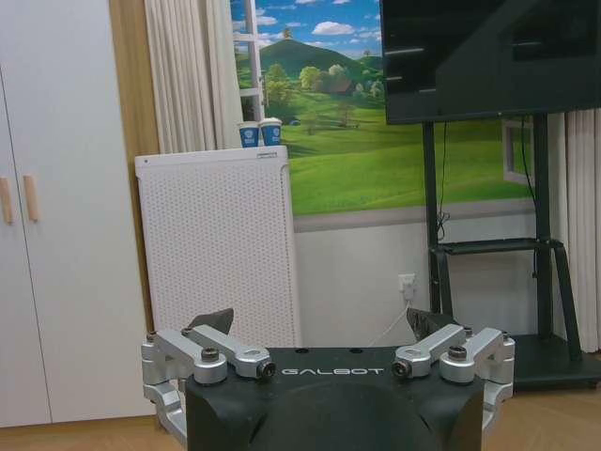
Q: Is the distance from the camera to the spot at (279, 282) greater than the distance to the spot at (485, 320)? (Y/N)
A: N
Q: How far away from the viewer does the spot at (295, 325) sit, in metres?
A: approximately 1.39 metres
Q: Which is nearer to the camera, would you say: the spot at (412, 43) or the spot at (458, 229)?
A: the spot at (412, 43)
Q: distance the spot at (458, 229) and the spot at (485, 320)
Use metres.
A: approximately 0.49 metres
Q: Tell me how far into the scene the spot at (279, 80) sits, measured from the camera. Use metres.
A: approximately 1.76 metres
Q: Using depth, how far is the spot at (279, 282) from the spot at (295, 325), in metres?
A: approximately 0.18 metres
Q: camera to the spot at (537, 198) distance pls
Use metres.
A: approximately 1.70 metres
